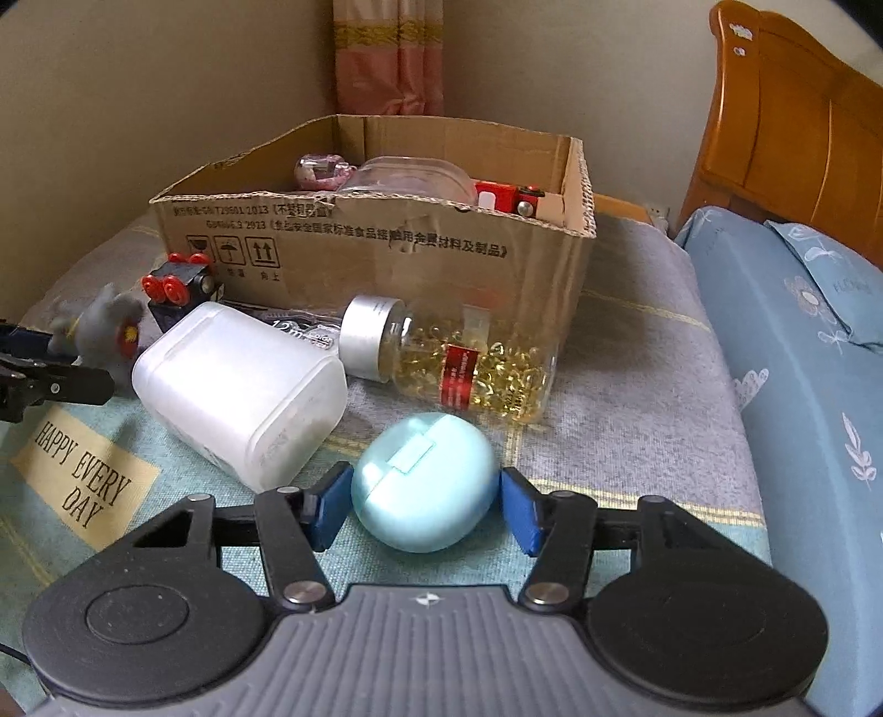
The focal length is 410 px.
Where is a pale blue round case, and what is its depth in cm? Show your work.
Position in the image: (427, 479)
Opposite edges: (375, 440), (475, 524)
Size in the image = √((475 - 375)² + (524 - 440)²) = 131 px
Actual size ≈ 5.0 cm
Depth = focal length · actual size / size in the image = 410 · 5.0 / 131 = 15.6 cm
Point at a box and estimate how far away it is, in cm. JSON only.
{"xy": [283, 247], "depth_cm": 19.7}
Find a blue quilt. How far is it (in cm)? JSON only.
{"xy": [783, 369], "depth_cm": 42.5}
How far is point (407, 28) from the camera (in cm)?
59.6
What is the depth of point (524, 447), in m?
0.18
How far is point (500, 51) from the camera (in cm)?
82.1
